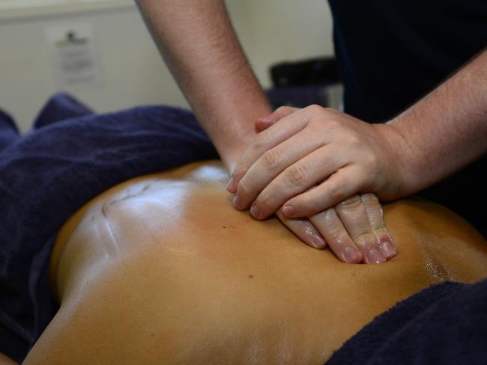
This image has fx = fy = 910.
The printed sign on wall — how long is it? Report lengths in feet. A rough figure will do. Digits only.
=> 1
